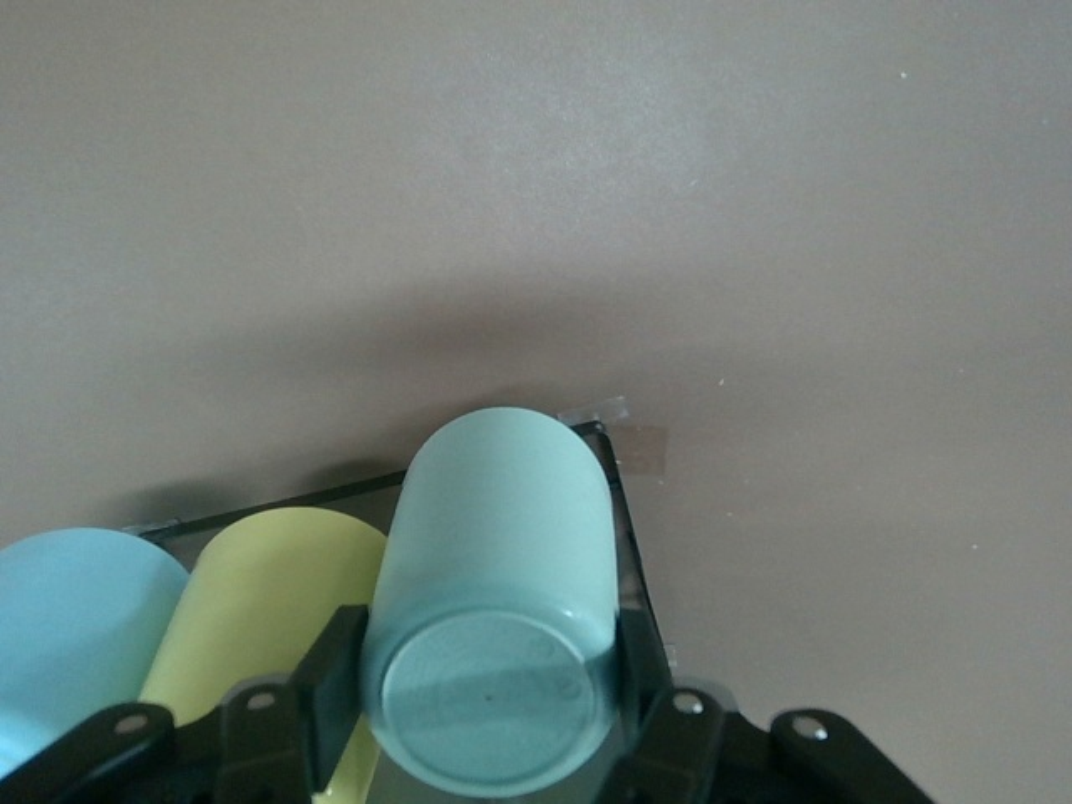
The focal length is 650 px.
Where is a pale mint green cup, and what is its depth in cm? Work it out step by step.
Location: (489, 670)
Edge pixels: (373, 600), (618, 604)
Size in the image = √((618 - 373)² + (604 - 600)²) = 245 px
True size ≈ 5.4 cm
Distance = focal length × true size / size in the image = 650 × 5.4 / 245 = 14.3 cm
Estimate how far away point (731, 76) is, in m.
0.25
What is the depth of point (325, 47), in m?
0.24
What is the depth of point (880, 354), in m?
0.28
